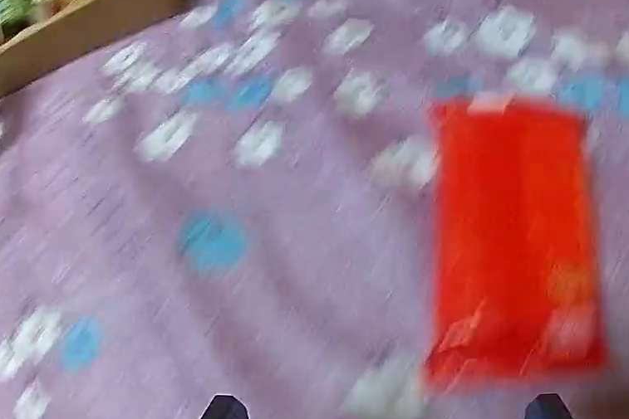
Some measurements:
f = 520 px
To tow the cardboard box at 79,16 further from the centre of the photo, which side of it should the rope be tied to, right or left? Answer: left
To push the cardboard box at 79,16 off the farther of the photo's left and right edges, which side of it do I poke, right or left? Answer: left
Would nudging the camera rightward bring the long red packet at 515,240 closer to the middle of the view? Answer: yes
